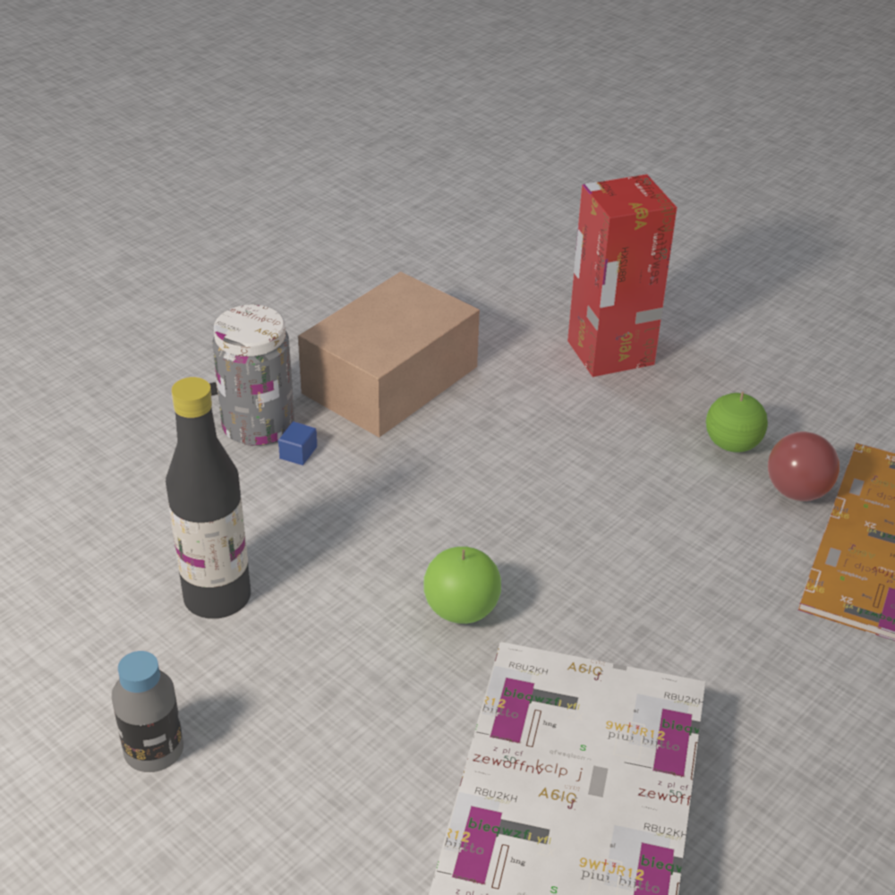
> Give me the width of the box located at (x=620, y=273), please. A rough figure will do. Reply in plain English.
The real-world width of the box located at (x=620, y=273) is close to 0.1 m.
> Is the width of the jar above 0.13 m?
no
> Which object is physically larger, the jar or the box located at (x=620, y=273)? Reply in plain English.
By real-world size, the winner out of the box located at (x=620, y=273) and the jar is the box.
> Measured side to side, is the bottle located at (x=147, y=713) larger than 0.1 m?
no
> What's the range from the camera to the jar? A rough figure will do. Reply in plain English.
Along the camera's viewing axis, the jar is 1.3 m out.
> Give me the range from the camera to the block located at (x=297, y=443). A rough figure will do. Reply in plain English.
The image puts the block located at (x=297, y=443) at a depth of 1.3 m.
